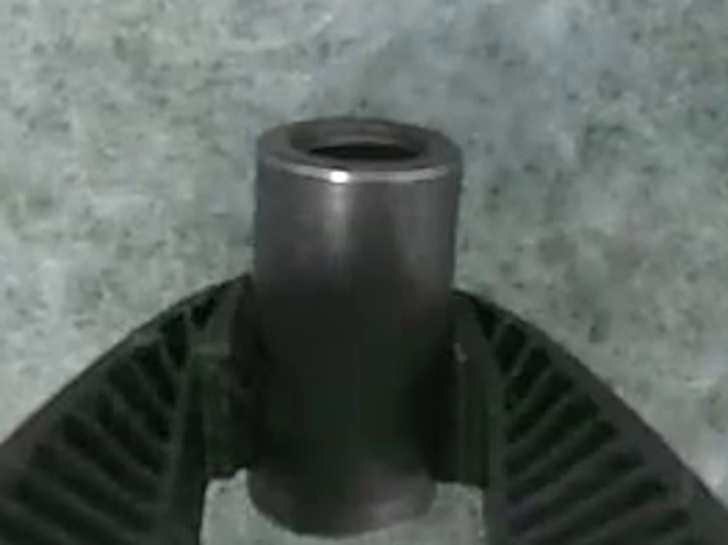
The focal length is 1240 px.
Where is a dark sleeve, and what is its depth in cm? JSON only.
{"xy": [352, 291], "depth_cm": 11.2}
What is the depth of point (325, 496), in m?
0.116
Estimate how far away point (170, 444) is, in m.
0.103
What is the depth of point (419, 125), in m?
0.133
